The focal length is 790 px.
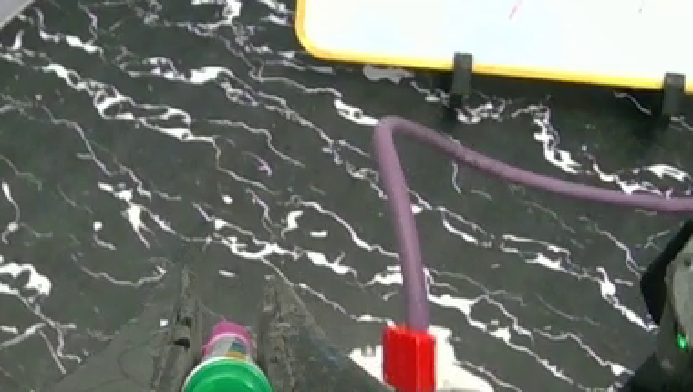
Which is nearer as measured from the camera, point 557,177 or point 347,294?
point 347,294

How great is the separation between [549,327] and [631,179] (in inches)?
5.64

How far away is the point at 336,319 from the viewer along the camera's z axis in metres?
0.497

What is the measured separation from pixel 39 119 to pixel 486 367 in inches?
14.16

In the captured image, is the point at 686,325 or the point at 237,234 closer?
the point at 686,325

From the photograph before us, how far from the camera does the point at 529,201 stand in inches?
22.36

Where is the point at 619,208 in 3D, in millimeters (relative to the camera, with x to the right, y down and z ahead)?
(185, 9, 572)

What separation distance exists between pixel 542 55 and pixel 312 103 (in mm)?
171

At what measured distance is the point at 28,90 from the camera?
0.582 meters

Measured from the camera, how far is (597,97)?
25.02 inches

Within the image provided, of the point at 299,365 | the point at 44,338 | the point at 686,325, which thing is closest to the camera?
the point at 299,365

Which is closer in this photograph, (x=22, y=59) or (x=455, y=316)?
(x=455, y=316)

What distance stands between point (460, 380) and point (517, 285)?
0.921ft

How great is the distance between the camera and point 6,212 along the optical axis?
517 mm

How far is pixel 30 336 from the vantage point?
46.5 centimetres

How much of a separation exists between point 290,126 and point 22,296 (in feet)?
0.745

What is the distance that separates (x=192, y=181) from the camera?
0.548 meters

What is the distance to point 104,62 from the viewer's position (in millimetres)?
608

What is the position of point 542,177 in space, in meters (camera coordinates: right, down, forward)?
(0.132, -0.013, 0.566)

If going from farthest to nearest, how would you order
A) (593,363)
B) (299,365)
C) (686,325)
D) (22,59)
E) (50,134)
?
(22,59) > (50,134) > (593,363) > (686,325) > (299,365)

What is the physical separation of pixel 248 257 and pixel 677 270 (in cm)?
32.5

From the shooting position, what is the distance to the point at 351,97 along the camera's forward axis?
2.005 feet

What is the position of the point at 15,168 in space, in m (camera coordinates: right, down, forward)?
(-0.237, -0.020, 0.538)
